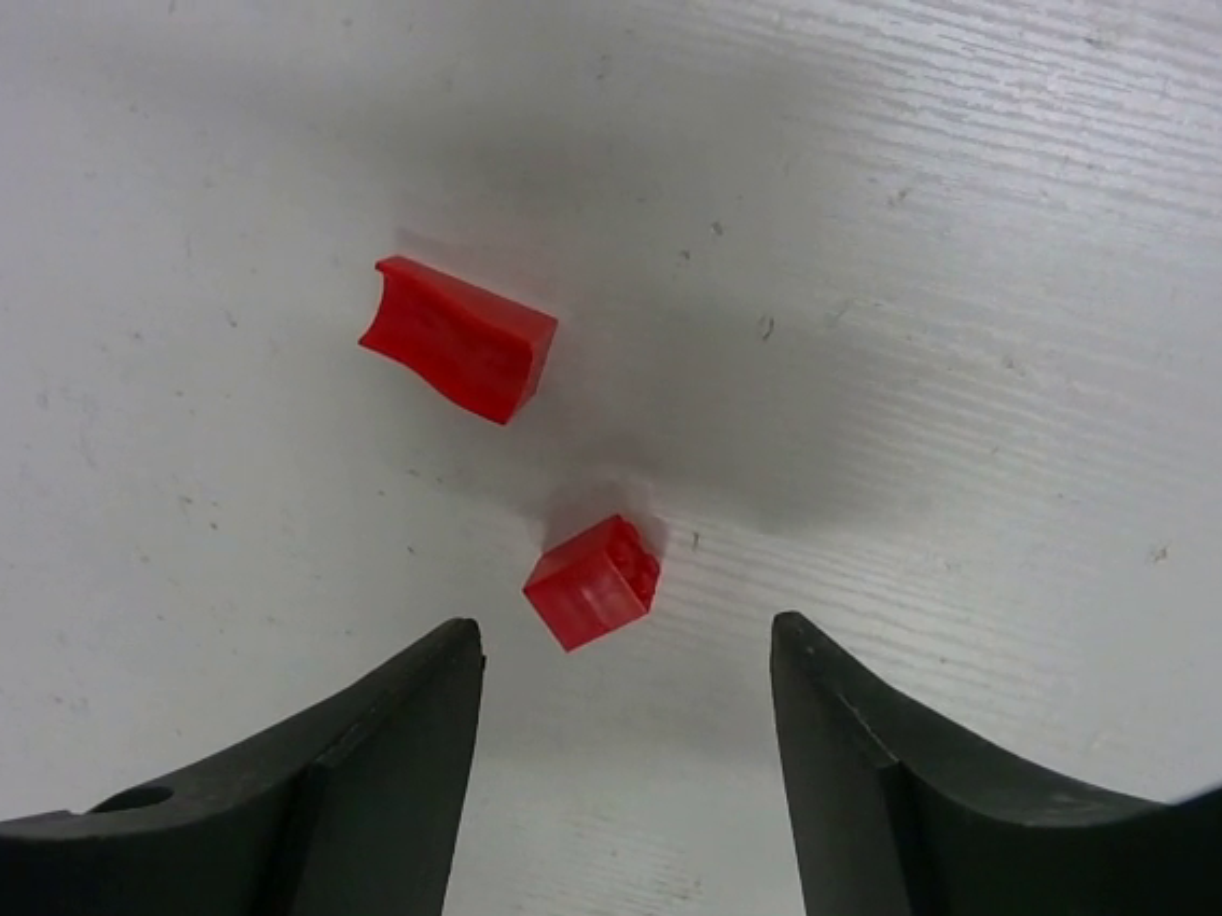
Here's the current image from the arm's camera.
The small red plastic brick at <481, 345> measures 0.019 m across.
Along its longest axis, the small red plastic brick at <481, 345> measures 0.032 m.
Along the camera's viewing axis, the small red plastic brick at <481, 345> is 0.145 m out.
